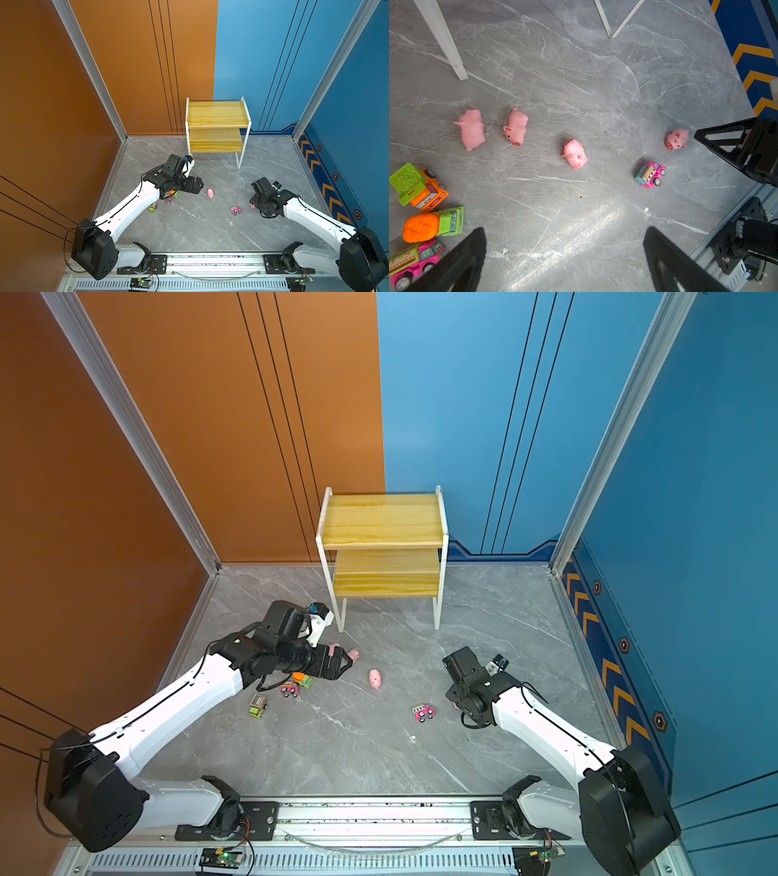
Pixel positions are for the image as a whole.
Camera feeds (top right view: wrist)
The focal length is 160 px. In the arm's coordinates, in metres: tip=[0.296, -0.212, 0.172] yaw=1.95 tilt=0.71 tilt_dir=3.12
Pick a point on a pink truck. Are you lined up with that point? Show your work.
Pink truck: at (650, 174)
Spot straight below the gripper: (531, 198)
Error right in the picture ≈ 0.204 m
Error up in the picture ≈ 0.032 m
Picture right, in the arm's axes = (cos(yaw), sin(yaw)) = (cos(1.95), sin(1.95)) = (-0.370, 0.929)
Picture up, in the arm's axes = (-sin(yaw), cos(yaw)) = (-0.929, -0.370)
Move = error right × picture right + error up × picture up = 0.204 × (-0.370, 0.929) + 0.032 × (-0.929, -0.370) = (-0.105, 0.178) m
New position = tip + move = (0.296, -0.212) + (-0.105, 0.178) = (0.191, -0.034) m
Distance to move = √((-0.105)² + 0.178²) = 0.207 m
Lined up (within 0.02 m)? 0.207 ≥ 0.02, so no
